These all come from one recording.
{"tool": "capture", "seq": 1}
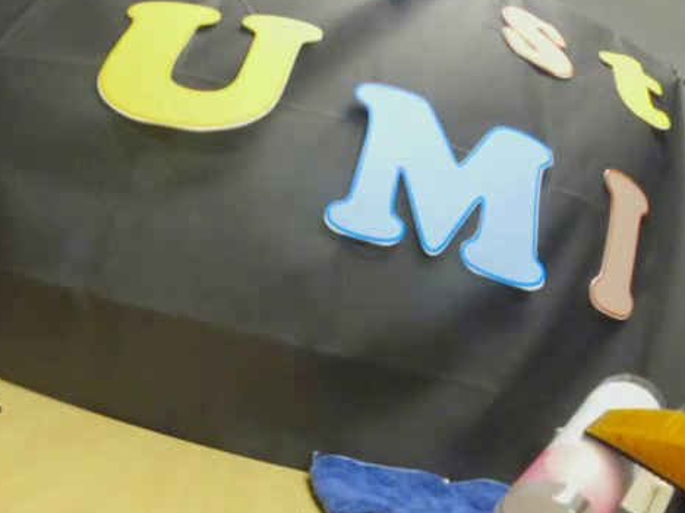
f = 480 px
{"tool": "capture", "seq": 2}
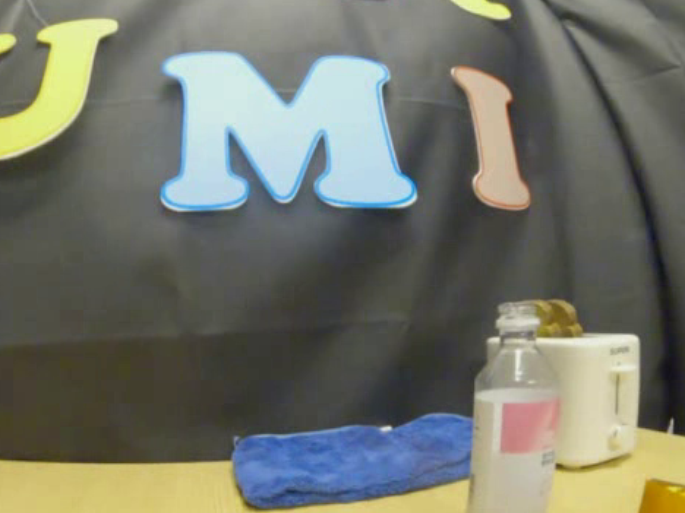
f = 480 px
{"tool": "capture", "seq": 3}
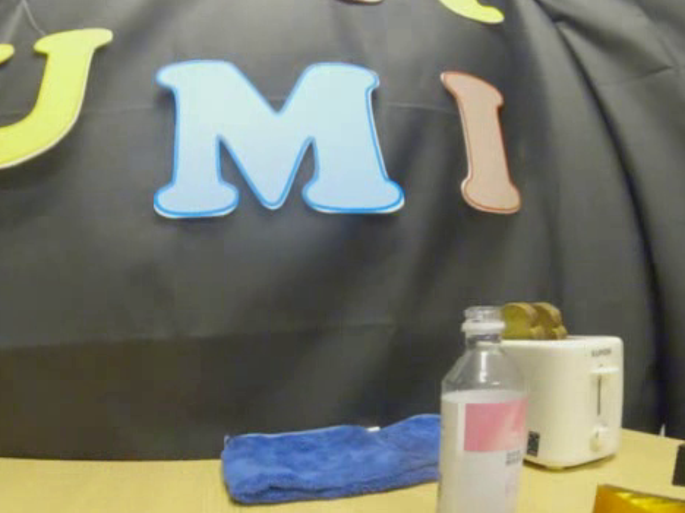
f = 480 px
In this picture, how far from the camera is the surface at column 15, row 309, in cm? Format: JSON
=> {"value_cm": 54.7}
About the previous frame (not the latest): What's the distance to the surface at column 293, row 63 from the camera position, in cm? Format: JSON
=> {"value_cm": 78.8}
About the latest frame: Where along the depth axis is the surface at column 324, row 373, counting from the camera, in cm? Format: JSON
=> {"value_cm": 67.1}
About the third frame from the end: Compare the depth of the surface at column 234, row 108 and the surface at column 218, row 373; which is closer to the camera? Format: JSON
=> {"value": "surface at column 218, row 373"}
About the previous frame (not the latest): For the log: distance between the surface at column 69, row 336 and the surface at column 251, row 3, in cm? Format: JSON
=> {"value_cm": 79.1}
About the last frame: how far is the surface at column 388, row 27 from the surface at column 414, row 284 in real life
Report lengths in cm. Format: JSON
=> {"value_cm": 64.5}
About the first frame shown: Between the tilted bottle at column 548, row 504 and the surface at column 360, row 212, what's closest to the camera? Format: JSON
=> {"value": "tilted bottle at column 548, row 504"}
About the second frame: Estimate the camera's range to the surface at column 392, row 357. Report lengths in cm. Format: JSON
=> {"value_cm": 68.7}
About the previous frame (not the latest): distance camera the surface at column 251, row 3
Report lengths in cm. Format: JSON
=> {"value_cm": 81.6}
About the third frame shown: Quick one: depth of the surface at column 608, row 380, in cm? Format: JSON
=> {"value_cm": 49.5}
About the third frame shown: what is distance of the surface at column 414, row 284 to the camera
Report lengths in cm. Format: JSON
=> {"value_cm": 74.9}
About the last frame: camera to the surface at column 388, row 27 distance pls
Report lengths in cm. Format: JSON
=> {"value_cm": 91.6}
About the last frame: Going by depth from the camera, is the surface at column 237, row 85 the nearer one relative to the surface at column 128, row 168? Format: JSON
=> {"value": false}
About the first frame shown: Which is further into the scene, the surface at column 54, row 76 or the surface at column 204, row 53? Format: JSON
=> {"value": "surface at column 204, row 53"}
